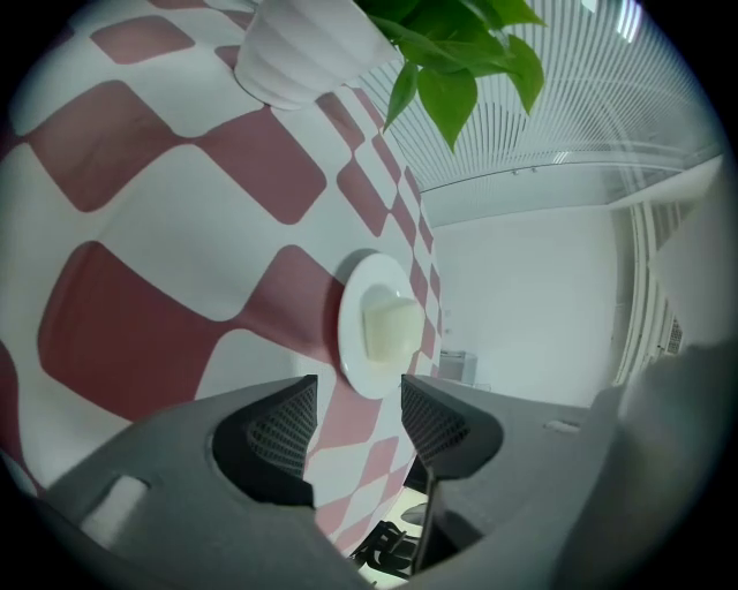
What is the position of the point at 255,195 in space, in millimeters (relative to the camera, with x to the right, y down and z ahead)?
(-72, -65, 93)

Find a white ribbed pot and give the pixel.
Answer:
[306,52]

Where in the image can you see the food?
(391, 326)

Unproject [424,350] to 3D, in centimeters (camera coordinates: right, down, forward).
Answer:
(10.8, 10.4, 30.1)

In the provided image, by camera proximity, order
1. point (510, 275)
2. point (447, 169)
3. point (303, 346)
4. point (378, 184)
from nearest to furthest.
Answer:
point (303, 346) < point (378, 184) < point (447, 169) < point (510, 275)

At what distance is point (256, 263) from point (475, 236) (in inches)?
88.78

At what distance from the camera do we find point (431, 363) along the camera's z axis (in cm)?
33.6

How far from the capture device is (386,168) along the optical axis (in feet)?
0.815

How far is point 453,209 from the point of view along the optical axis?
47.99 inches

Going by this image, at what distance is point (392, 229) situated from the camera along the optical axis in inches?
9.49

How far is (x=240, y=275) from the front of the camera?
0.088 metres

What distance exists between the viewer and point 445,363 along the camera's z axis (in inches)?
87.96

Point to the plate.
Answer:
(360, 345)

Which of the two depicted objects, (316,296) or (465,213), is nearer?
(316,296)

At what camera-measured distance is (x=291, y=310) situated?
113 mm

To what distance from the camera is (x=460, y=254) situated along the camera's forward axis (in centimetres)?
192.5

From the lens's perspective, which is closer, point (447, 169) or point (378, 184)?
point (378, 184)

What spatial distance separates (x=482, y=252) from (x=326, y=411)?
224.7 cm

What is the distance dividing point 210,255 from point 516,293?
95.69 inches
